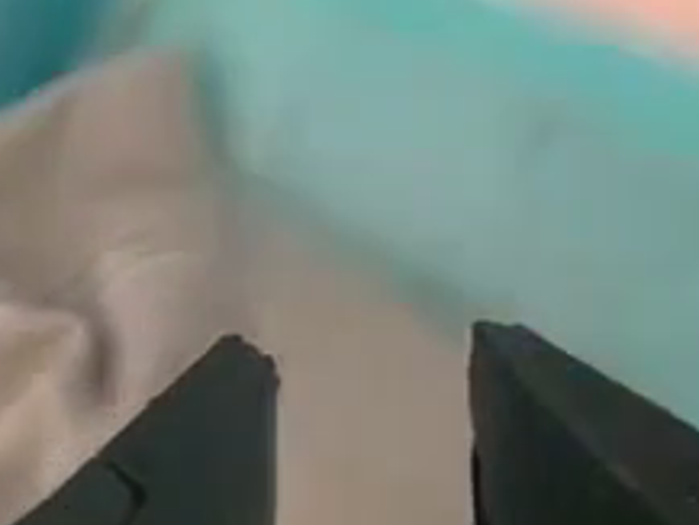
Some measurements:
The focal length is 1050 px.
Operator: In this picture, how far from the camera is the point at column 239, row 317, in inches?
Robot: Looks like 10.0 inches.
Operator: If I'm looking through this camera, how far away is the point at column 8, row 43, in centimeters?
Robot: About 25.5 centimeters.
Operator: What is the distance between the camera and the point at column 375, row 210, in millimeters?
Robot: It's roughly 248 millimeters from the lens.
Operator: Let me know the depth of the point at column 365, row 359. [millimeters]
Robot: Estimated at 248 millimeters.
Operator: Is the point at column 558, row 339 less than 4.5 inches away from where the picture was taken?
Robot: No.
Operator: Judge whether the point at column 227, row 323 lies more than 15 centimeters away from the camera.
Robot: Yes.
